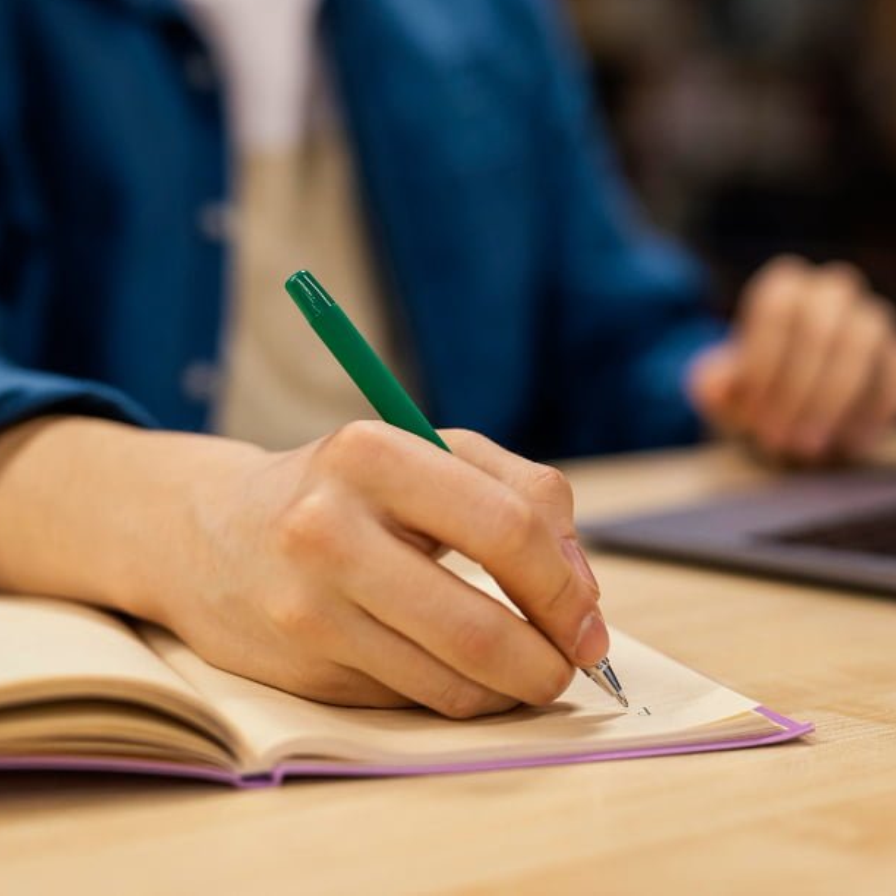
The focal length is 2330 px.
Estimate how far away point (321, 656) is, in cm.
53.8
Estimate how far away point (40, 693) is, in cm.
50.3
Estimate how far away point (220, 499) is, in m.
0.570
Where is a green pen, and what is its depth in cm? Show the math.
Position in the image: (390, 397)
Endpoints: (293, 274), (627, 704)
Size in pixels = sqrt((627 - 293)^2 + (704 - 274)^2) = 544 px
Actual size: about 13.0 cm
Distance = focal length * actual size / size in pixels = 2330 * 13.0 / 544 = 55.7 cm
